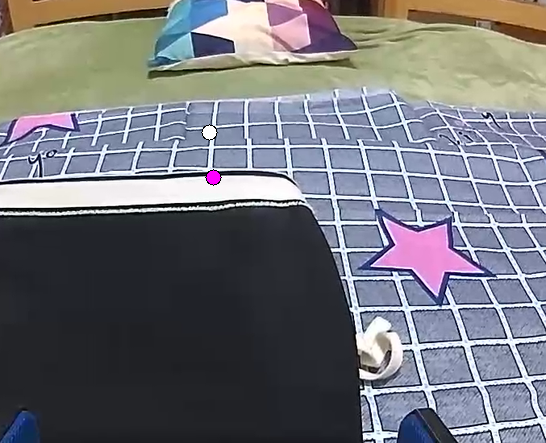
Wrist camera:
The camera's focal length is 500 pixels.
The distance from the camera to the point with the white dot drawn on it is 63.1 centimetres.
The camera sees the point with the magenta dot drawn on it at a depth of 43.4 centimetres.
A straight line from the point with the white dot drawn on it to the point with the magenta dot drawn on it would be 21.3 centimetres long.
